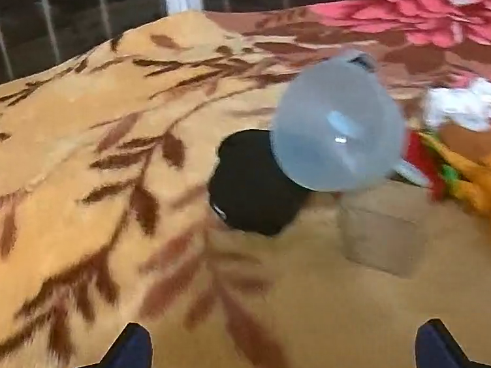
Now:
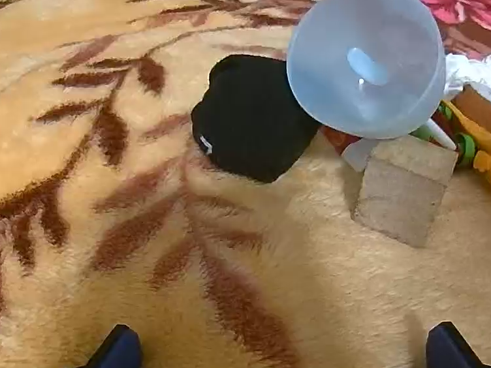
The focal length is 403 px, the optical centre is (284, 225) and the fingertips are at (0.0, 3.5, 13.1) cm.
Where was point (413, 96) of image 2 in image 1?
[367, 156]
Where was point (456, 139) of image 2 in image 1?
[438, 172]
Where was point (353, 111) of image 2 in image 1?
[326, 173]
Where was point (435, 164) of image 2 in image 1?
[404, 205]
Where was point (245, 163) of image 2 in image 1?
[253, 222]
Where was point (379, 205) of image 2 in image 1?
[364, 244]
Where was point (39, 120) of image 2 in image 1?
[84, 201]
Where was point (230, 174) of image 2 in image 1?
[243, 232]
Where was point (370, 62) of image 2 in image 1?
[349, 120]
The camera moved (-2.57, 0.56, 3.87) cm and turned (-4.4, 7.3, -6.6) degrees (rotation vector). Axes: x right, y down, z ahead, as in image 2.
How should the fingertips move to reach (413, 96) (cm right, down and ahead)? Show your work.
Same point in image 1: (367, 156)
Lens distortion: large, but it has little effect on this depth
Without the rotation = (367, 156) rotated by (4.4, -7.3, 6.6) degrees = (325, 132)
Shift in x = 325 - 413 = -88 px
Pixels from centre = 325 - 284 = 41 px
Depth = (focal length * move right - pixels from centre * move ahead) / shift = (403 * (-2.57) - 41 * 3.87) / (-88) = (-1035.71 - 158.67) / (-88) = -1194.38 / (-88) = 13.6 cm
Right of the camera ~ 4.7 cm
Down from the camera ~ -4.7 cm
Offset = (right, down, depth) - fingertips = (4.7, -4.7, 13.6) - (0.0, 3.5, 13.1) = (4.7, -8.2, 0.5) cm
Between the fingers? no
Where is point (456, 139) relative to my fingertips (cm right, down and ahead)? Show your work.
Same point in image 1: (438, 172)
Lens distortion: large, but it has little effect on this depth
Without the rotation = (438, 172) rotated by (4.4, -7.3, 6.6) degrees = (390, 158)
Shift in x = 390 - 456 = -66 px
Pixels from centre = 390 - 284 = 106 px
Depth = (focal length * move right - pixels from centre * move ahead) / shift = (403 * (-2.57) - 106 * 3.87) / (-66) = (-1035.71 - 410.22) / (-66) = -1445.93 / (-66) = 21.9 cm
Right of the camera ~ 10.2 cm
Down from the camera ~ -5.1 cm
Offset = (right, down, depth) - fingertips = (10.2, -5.1, 21.9) - (0.0, 3.5, 13.1) = (10.2, -8.6, 8.8) cm
Between the fingers? no
